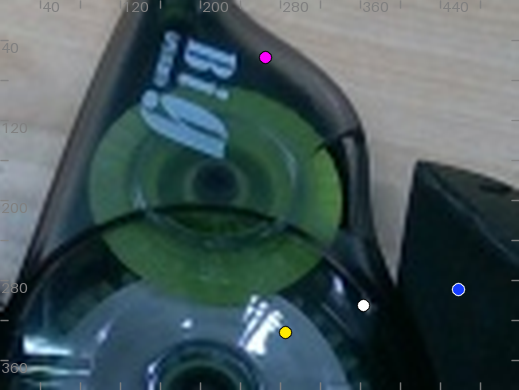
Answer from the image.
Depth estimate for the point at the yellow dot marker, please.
Around 7.9 cm.

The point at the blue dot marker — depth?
Around 8.6 cm.

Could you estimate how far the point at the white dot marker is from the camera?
Around 8.3 cm.

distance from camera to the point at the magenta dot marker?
Around 9.5 cm.

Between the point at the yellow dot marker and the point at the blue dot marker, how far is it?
Around 1.8 cm.

